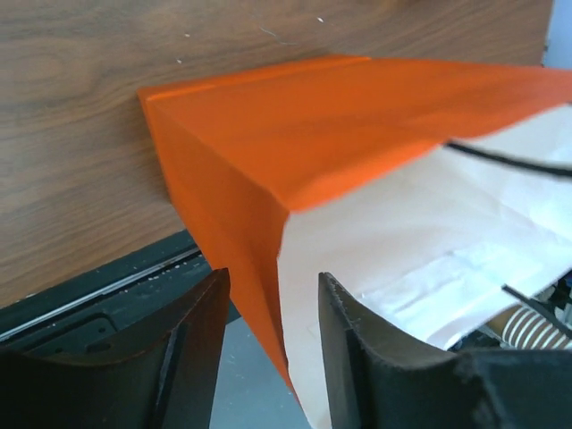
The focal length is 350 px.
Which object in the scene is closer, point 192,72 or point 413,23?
point 192,72

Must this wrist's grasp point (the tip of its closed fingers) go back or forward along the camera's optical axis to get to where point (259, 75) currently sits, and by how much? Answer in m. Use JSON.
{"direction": "forward", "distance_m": 0.158}

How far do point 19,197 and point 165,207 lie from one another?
118mm

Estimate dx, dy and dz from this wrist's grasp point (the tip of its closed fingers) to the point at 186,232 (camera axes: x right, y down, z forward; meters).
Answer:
(-0.104, -0.008, 0.222)

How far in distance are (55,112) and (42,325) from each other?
0.666 feet

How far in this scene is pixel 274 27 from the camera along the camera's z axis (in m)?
0.333

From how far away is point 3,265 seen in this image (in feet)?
0.964

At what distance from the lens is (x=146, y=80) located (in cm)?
29.5

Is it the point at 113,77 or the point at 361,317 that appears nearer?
the point at 361,317

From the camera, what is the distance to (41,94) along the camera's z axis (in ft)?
0.861

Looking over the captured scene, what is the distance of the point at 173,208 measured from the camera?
35.2 centimetres

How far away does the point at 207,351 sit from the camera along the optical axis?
0.101 metres

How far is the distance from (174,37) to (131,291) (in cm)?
25.2

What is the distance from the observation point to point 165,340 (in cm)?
7.5

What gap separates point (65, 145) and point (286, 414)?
0.527 m

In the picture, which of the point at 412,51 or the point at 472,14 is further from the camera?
the point at 472,14

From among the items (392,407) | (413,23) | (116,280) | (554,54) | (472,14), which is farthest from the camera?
(554,54)

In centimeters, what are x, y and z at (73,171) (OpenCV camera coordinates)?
(-18.5, -3.9, 29.3)

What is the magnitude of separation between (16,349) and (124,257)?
0.120m

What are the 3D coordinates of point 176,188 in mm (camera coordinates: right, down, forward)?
(-93, -24, 280)

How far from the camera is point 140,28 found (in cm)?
27.8

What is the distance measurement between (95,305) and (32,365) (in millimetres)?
364

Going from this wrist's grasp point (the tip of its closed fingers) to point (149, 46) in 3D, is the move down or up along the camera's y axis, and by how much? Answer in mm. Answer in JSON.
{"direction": "up", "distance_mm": 167}

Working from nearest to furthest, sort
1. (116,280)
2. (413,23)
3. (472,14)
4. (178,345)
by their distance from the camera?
(178,345)
(116,280)
(413,23)
(472,14)

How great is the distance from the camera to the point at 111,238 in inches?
13.06

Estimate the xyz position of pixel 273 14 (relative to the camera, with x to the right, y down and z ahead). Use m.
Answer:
(-0.017, -0.192, 0.328)

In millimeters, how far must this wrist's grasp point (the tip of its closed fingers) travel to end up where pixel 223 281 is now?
24
